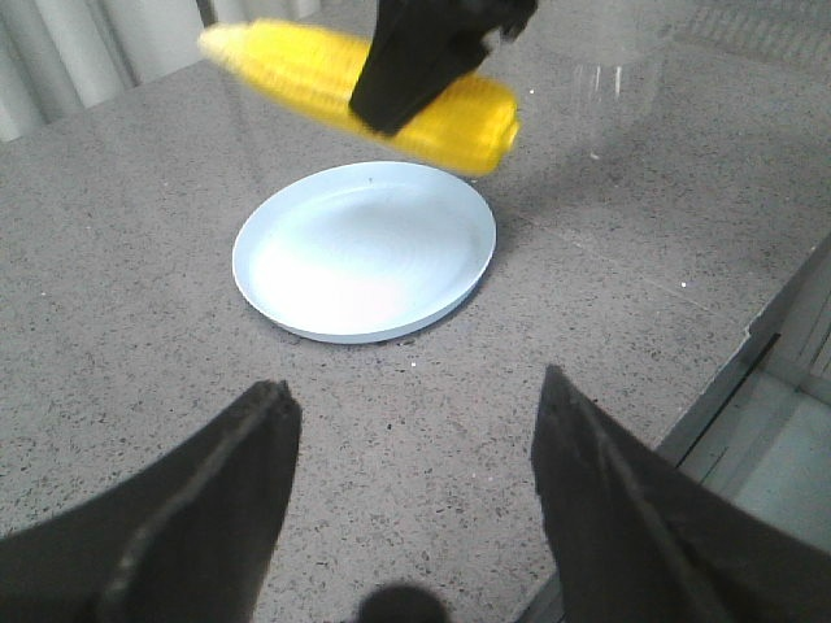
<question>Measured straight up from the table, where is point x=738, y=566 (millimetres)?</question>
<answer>230 millimetres.</answer>
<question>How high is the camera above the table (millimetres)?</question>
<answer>299 millimetres.</answer>
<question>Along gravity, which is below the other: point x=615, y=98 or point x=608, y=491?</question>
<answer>Point x=615, y=98.</answer>
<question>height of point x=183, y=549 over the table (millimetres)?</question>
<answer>227 millimetres.</answer>
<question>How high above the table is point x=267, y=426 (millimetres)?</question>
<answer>214 millimetres.</answer>
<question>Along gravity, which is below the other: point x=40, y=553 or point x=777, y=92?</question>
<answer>Point x=777, y=92.</answer>
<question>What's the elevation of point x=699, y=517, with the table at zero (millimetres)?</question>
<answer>225 millimetres.</answer>
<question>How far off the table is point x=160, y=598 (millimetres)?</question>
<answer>228 millimetres.</answer>
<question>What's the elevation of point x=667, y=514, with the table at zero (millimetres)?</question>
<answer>225 millimetres.</answer>
